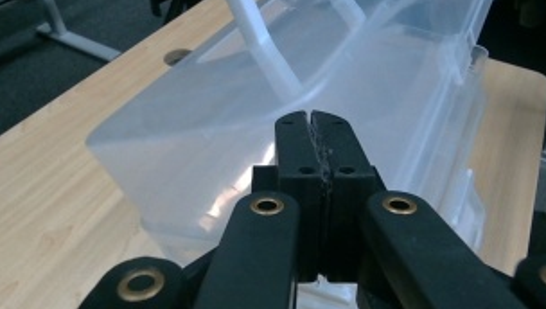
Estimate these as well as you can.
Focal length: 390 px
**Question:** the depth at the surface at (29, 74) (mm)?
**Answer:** 1648

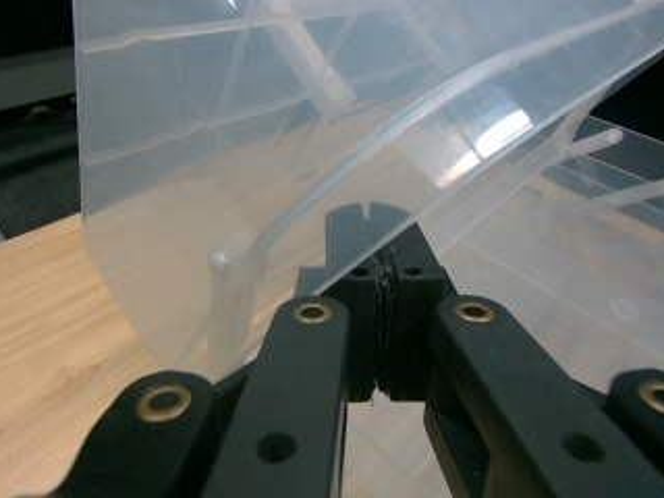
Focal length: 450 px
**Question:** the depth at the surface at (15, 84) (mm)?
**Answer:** 1416

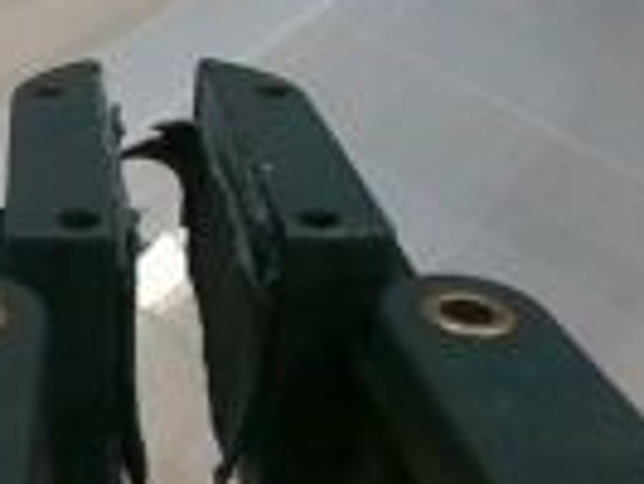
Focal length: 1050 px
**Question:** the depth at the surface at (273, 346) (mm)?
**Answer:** 85

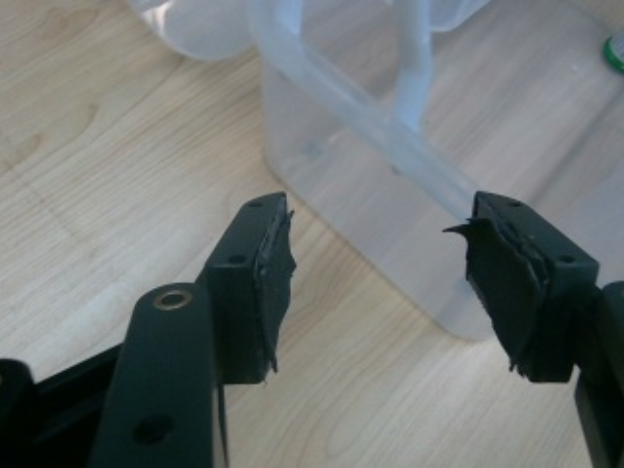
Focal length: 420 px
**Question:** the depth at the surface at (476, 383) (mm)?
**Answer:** 209

